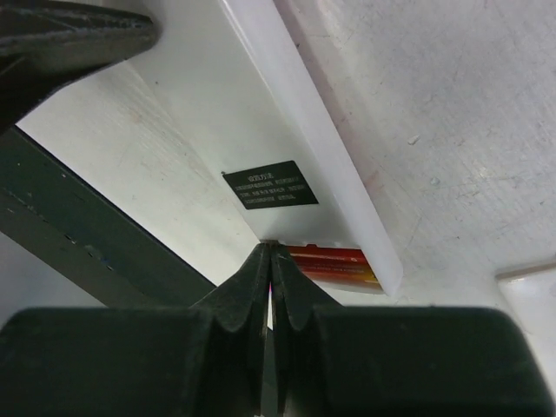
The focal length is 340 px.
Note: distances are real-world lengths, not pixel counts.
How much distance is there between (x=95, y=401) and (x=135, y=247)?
20.1 cm

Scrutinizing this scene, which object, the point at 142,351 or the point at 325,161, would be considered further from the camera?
the point at 325,161

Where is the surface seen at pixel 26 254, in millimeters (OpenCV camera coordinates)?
(-211, 39, 286)

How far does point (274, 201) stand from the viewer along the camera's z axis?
0.121 m

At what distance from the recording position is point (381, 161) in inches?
4.70

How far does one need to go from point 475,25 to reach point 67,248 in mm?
272

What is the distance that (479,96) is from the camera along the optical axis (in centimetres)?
9.6

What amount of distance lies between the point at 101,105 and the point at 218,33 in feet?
0.289

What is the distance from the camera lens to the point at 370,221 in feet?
0.382

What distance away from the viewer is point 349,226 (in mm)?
111

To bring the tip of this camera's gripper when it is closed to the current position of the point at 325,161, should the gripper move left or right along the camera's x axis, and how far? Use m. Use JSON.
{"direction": "right", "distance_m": 0.017}

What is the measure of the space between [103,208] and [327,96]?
15.3 centimetres

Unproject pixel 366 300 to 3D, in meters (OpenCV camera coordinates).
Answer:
(0.045, 0.047, 0.171)

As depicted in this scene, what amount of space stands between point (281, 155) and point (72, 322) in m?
0.079

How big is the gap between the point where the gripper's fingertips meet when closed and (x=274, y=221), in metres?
0.023

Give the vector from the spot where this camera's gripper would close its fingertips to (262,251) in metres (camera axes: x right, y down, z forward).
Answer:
(-0.002, -0.002, -0.020)

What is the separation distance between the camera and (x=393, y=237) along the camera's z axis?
139 mm

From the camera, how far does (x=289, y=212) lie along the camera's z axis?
121 millimetres

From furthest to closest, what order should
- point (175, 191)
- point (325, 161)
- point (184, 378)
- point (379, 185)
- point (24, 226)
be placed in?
point (24, 226) → point (175, 191) → point (379, 185) → point (325, 161) → point (184, 378)

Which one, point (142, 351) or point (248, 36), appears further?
point (248, 36)

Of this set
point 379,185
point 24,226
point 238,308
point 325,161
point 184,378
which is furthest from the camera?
point 24,226

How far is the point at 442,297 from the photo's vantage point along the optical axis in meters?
0.152

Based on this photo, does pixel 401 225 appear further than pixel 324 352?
Yes

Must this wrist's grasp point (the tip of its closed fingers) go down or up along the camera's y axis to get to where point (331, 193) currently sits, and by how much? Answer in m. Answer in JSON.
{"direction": "up", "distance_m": 0.023}

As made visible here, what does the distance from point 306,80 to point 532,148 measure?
0.229ft

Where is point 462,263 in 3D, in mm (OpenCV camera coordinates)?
(75, 23, 136)

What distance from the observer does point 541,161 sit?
0.101 metres
